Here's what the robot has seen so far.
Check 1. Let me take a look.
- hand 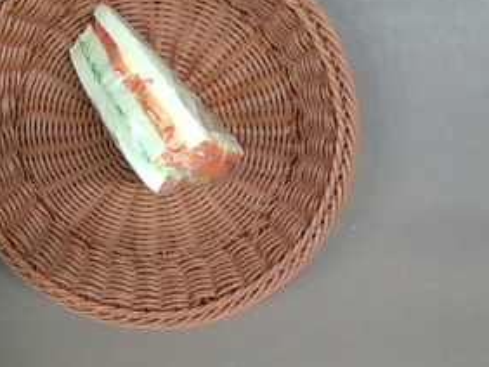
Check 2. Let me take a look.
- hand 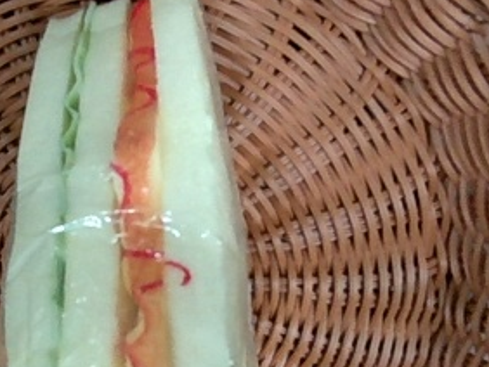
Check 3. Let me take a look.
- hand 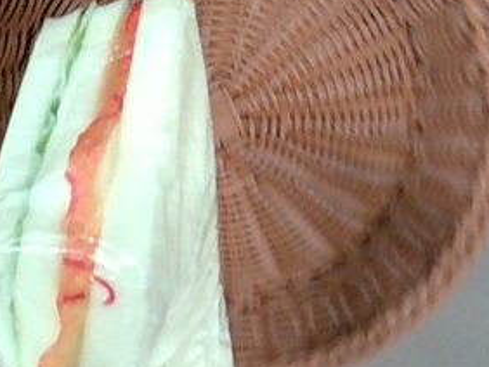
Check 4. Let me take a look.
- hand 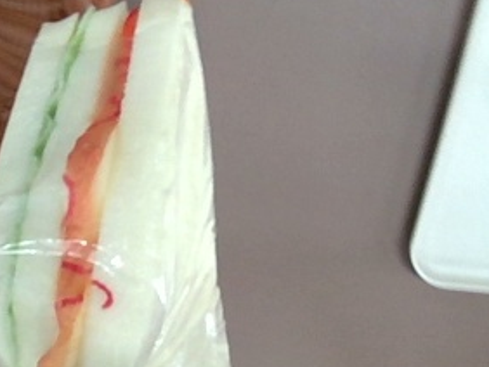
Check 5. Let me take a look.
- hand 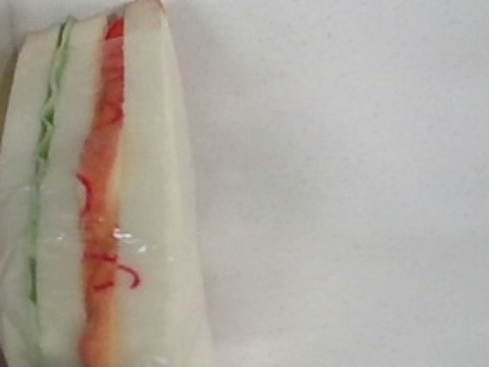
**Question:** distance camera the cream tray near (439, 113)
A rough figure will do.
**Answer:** 24cm

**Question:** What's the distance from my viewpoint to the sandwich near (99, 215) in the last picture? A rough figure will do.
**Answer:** 16cm

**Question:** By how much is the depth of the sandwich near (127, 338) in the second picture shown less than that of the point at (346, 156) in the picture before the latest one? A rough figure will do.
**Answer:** 37cm

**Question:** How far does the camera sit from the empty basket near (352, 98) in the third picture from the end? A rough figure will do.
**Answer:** 36cm

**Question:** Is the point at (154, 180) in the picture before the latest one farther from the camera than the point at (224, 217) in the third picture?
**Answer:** no

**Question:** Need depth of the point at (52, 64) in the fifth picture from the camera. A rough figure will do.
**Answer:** 19cm

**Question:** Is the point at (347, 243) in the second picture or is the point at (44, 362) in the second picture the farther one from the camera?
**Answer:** the point at (347, 243) in the second picture

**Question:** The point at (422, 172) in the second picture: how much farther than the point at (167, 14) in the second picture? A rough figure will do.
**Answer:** 5cm

